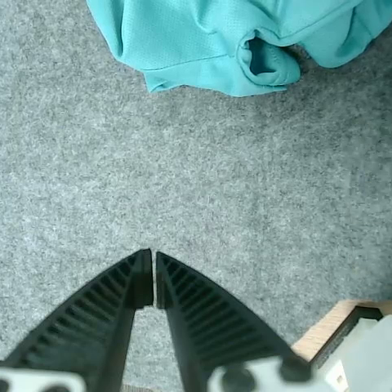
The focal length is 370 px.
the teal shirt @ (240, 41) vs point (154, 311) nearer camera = the teal shirt @ (240, 41)
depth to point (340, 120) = 0.22 m
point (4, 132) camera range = 0.27 m
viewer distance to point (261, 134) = 0.23 m
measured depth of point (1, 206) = 0.28 m
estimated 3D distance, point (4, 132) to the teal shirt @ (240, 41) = 0.19 m
